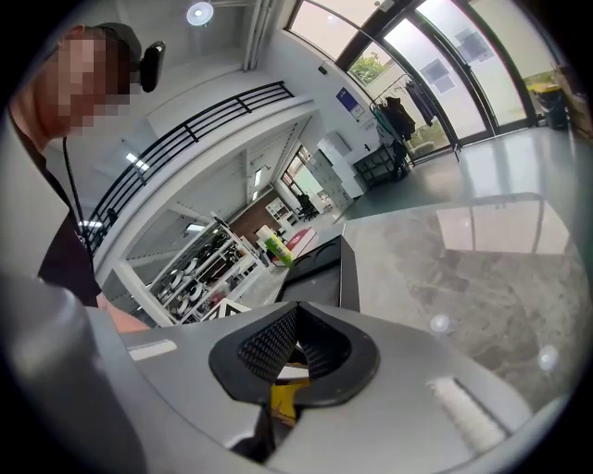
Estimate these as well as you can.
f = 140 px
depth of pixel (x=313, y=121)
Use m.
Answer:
Roughly 3.11 m from the viewpoint.
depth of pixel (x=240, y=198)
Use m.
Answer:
Roughly 5.07 m from the viewpoint.
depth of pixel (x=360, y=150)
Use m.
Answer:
Roughly 2.80 m from the viewpoint.
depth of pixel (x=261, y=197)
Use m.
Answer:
Roughly 5.34 m from the viewpoint.
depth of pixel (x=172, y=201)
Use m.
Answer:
Roughly 1.92 m from the viewpoint.
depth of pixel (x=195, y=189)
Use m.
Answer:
Roughly 2.66 m from the viewpoint.
